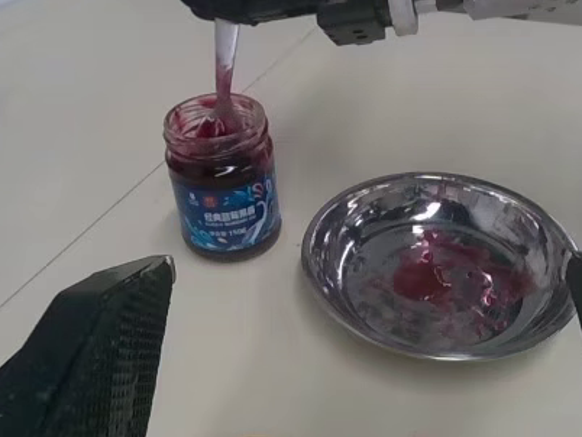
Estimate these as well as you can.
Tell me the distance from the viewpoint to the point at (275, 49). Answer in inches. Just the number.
21.5
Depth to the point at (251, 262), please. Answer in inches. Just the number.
12.5
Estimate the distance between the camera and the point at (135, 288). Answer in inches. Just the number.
3.3
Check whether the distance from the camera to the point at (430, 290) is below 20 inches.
yep
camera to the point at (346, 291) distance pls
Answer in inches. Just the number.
11.5
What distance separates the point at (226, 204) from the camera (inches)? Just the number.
11.6
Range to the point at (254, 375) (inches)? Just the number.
10.2
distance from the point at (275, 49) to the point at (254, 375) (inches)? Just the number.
14.5
